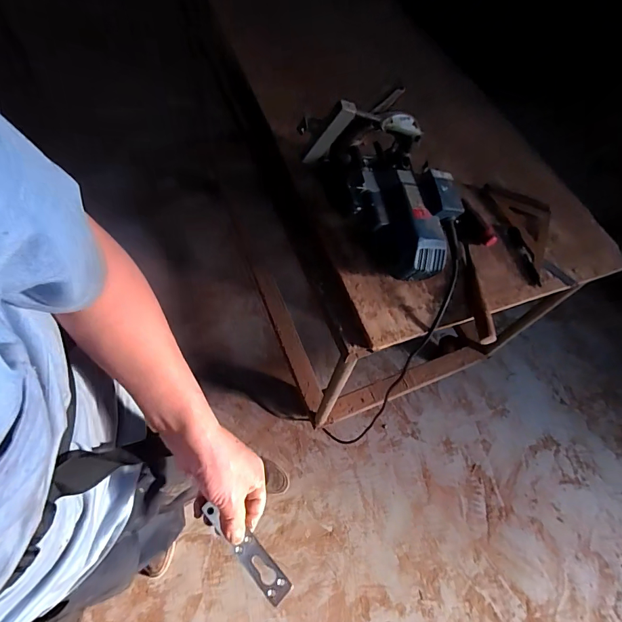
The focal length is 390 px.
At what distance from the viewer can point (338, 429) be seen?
1222mm

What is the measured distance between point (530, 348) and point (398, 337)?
104.2 centimetres

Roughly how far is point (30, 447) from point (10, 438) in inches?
1.82

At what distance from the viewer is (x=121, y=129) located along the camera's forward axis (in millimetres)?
1554

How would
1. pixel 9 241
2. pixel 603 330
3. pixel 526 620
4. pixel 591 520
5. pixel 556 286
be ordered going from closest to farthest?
pixel 9 241 < pixel 556 286 < pixel 526 620 < pixel 591 520 < pixel 603 330

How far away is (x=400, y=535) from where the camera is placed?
1137 millimetres

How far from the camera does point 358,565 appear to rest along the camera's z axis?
109.8 cm

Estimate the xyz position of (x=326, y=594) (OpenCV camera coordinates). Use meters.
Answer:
(0.042, 0.774, 1.062)

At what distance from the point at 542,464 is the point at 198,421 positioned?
1292mm

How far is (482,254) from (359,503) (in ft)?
2.714

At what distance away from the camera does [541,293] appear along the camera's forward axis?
72.5 cm

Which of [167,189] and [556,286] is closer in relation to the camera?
[556,286]

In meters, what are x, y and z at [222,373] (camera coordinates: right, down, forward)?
(-0.312, 0.221, 1.374)

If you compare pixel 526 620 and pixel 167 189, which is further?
pixel 167 189

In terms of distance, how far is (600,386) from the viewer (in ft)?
4.586

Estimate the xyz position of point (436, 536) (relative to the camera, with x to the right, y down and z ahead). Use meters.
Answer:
(0.369, 0.663, 1.142)

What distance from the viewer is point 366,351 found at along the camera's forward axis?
0.680 m

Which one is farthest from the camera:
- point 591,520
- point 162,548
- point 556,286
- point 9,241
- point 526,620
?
point 591,520

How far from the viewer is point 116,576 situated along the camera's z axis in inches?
25.09

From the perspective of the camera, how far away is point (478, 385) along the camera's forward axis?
54.50 inches

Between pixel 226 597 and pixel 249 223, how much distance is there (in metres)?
1.298

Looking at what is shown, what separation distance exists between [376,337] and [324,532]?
2.528 ft

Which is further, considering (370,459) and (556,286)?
(370,459)
